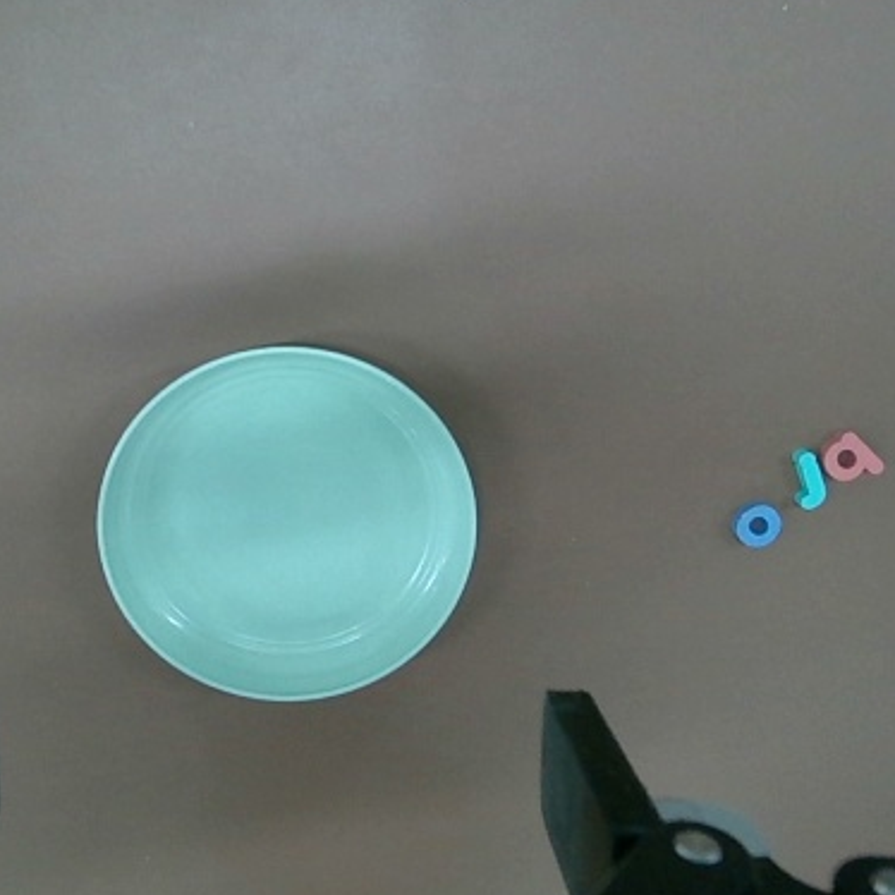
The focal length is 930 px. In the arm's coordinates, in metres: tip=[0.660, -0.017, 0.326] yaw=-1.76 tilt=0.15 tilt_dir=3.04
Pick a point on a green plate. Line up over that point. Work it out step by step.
Green plate: pixel (288, 508)
Where the gripper would land: (301, 327)
Gap right in the picture ≈ -0.009 m
Gap up in the picture ≈ -0.100 m
Picture right, in the arm's axes = (cos(yaw), sin(yaw)) = (cos(-1.76), sin(-1.76)) = (-0.188, -0.982)
Picture up, in the arm's axes = (-sin(yaw), cos(yaw)) = (0.982, -0.188)
Move = gap right × picture right + gap up × picture up = -0.009 × (-0.188, -0.982) + (-0.100) × (0.982, -0.188) = (-0.097, 0.028) m
Goal = tip + move = (0.660, -0.017) + (-0.097, 0.028) = (0.563, 0.011) m
Length of the move = √((-0.097)² + 0.028²) = 0.101 m
Lined up before moving (within 0.02 m)? 0.101 ≥ 0.02, so no
